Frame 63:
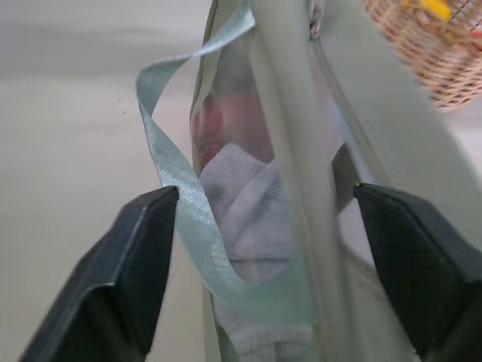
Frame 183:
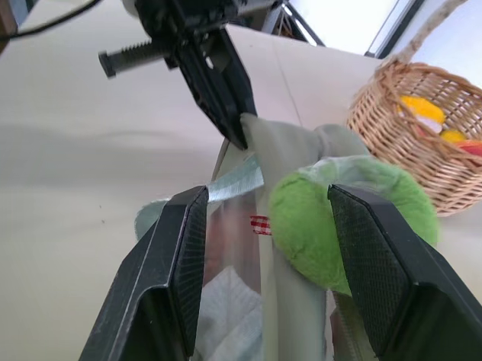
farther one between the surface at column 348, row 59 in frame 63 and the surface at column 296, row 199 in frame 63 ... surface at column 348, row 59 in frame 63
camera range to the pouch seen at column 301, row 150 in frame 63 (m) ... 0.100
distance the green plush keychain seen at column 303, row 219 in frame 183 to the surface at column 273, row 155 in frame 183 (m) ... 0.055
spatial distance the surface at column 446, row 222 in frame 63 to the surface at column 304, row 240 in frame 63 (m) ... 0.038
